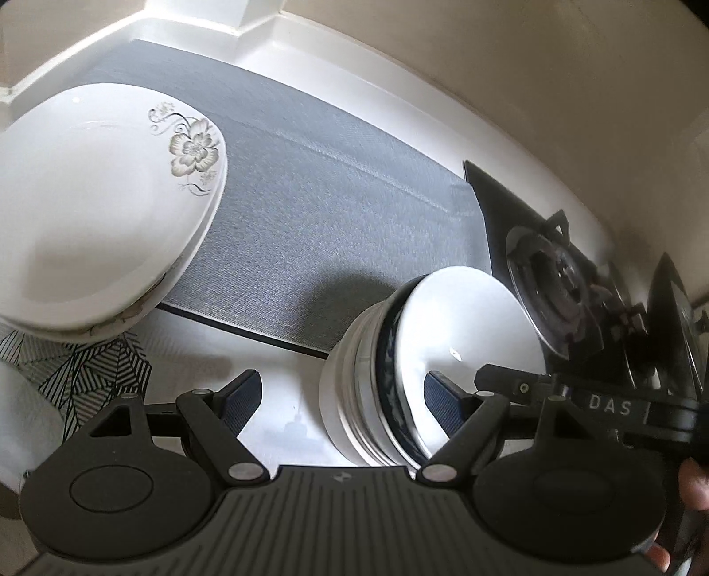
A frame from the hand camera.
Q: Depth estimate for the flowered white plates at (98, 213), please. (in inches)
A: 6.7 in from the camera.
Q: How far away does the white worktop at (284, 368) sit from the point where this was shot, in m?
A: About 0.207 m from the camera.
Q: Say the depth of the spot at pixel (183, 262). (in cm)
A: I'd estimate 17.5 cm.
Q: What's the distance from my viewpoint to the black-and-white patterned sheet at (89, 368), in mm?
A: Roughly 148 mm from the viewpoint.
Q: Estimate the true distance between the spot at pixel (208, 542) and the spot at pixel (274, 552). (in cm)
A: Looks like 1.1 cm.
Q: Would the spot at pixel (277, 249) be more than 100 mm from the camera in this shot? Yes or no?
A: Yes.
